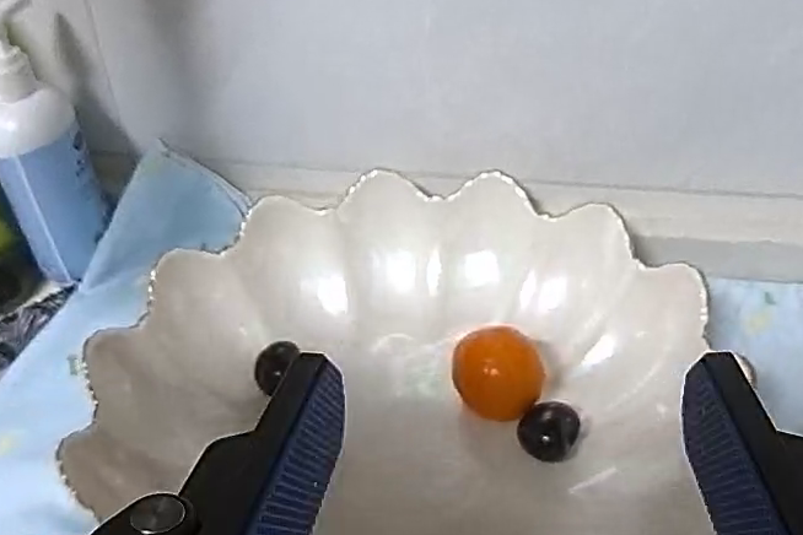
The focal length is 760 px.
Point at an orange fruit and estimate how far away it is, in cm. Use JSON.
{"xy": [499, 368], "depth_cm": 32.9}
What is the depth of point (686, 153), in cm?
39.9
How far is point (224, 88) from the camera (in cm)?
41.2
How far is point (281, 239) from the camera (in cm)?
38.8
